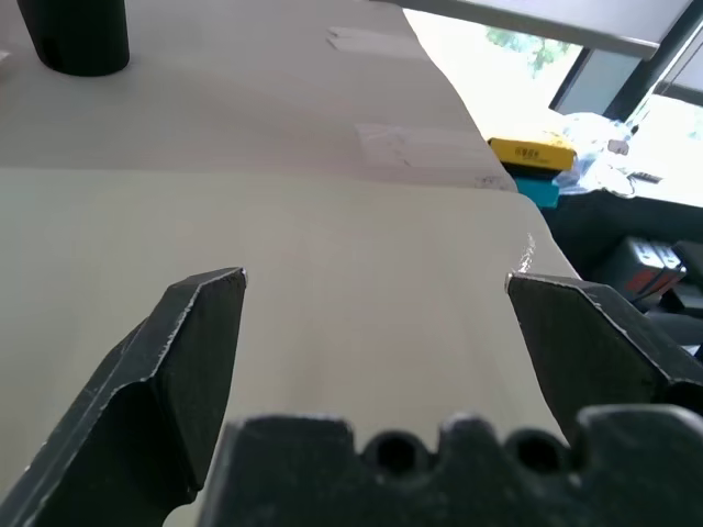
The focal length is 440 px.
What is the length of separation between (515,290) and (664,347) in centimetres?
3.5

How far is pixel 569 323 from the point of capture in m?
0.078

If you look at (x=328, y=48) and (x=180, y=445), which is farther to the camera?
(x=328, y=48)

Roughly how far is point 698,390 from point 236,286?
0.082 meters

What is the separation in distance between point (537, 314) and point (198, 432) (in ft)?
0.224

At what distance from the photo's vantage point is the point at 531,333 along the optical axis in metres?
0.091

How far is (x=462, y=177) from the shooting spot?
323 mm

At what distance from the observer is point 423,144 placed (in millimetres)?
344

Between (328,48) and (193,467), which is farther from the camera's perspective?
(328,48)

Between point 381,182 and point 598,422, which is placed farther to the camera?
point 381,182

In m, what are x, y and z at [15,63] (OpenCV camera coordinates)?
(-0.223, -0.136, 0.290)

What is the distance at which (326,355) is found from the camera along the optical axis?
0.593 feet

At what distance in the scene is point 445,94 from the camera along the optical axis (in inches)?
16.96

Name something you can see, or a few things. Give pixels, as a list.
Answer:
- small yellow box [529, 149]

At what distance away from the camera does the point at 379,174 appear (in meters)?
0.300

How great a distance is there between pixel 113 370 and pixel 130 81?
12.27 inches

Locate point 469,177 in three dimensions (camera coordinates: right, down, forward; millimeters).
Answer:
(93, -65, 326)

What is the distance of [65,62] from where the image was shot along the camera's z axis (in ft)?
0.976
